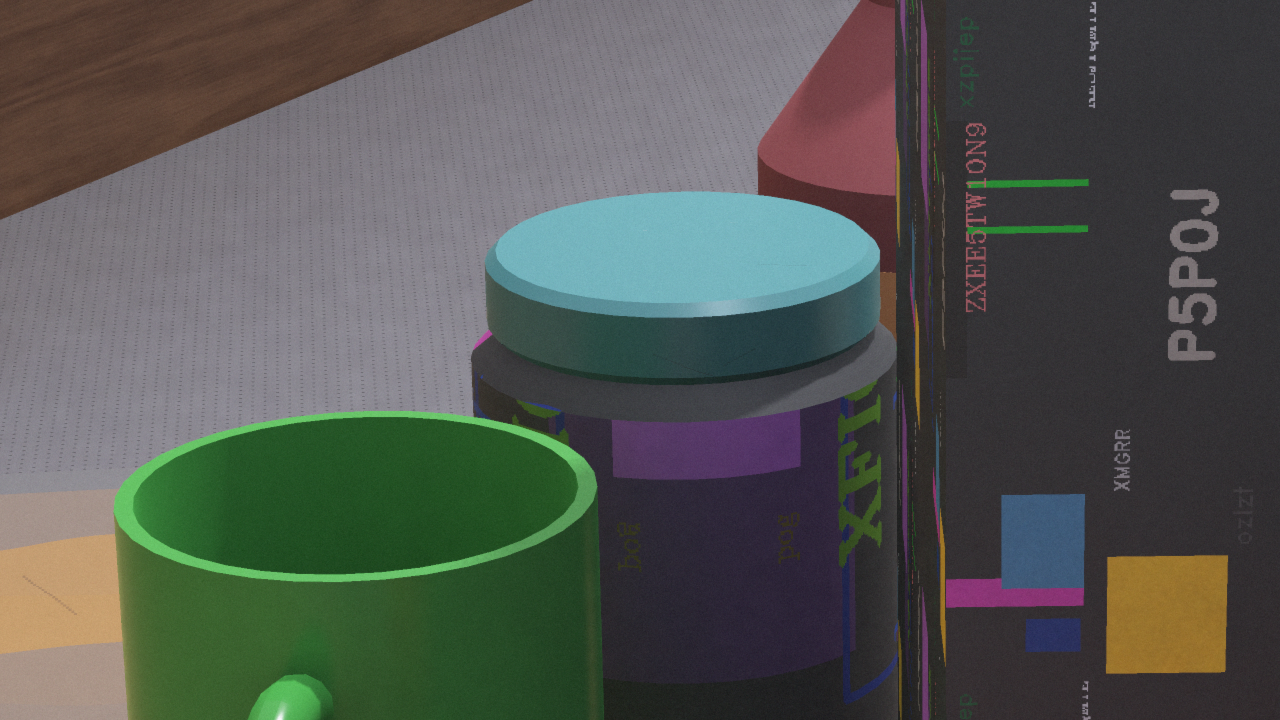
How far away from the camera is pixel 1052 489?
0.521 meters

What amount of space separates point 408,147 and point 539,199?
24.7cm

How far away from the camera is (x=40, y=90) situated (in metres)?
4.201

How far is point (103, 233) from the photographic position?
4.123 metres

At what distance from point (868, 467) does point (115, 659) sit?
0.679ft

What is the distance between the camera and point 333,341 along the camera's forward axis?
149.15 inches

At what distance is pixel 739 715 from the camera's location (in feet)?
2.425

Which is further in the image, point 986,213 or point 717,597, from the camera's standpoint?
point 717,597

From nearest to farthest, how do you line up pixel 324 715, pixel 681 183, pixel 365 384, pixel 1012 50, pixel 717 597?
1. pixel 1012 50
2. pixel 324 715
3. pixel 717 597
4. pixel 365 384
5. pixel 681 183

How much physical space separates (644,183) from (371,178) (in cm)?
28.3

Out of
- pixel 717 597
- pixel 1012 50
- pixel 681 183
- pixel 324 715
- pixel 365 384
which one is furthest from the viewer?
pixel 681 183

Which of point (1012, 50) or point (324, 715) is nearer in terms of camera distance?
point (1012, 50)

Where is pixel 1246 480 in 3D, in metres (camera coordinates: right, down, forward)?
(0.075, 0.015, 0.520)

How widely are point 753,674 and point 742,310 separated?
0.219 ft

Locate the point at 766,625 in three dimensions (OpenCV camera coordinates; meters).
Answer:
(0.022, 0.047, 0.735)

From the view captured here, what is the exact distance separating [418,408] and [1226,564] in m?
3.098

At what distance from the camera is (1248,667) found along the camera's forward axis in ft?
1.732

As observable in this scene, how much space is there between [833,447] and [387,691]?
12.5cm

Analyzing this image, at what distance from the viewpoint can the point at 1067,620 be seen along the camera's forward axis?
526mm

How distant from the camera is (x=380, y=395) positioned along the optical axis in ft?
11.958

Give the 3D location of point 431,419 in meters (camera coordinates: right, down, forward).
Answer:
(-0.035, 0.010, 0.699)

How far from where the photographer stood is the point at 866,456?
0.741 meters
